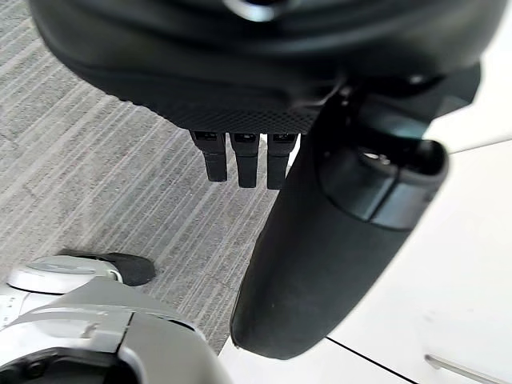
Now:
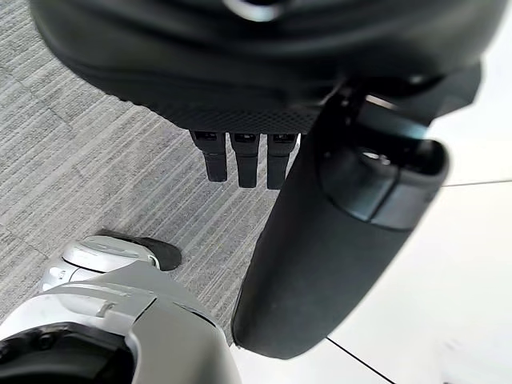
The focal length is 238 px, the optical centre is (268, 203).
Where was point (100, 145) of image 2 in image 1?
[51, 160]
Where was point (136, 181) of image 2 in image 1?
[95, 194]
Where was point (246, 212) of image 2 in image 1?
[219, 214]
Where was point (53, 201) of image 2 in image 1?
[5, 225]
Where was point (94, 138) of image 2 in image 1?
[43, 153]
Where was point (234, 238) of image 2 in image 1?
[210, 243]
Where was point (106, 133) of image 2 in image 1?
[56, 147]
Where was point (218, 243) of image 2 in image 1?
[193, 250]
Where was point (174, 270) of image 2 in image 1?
[148, 283]
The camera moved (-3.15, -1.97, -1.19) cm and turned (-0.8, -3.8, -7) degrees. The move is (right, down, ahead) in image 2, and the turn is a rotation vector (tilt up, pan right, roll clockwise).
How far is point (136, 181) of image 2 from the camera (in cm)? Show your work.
Match in image 1: (95, 194)
Lens distortion: small
With the camera's turn undone = (95, 194) rotated by (0.8, 3.8, 7) degrees = (120, 172)
Disparity in x = 120 - 136 = -16 px
Pixels from centre = 120 - 268 = -148 px
Depth = (focal length · move right - pixels from centre · move ahead) / disparity = (238 · (-3.15) - (-148) · (-1.19)) / (-16) = (-749.7 - 176.12) / (-16) = -925.82 / (-16) = 57.9 cm
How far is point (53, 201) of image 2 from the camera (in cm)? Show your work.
Match in image 1: (5, 225)
Lens distortion: too large to triangulate
Depth by eye ≈ 50.1 cm
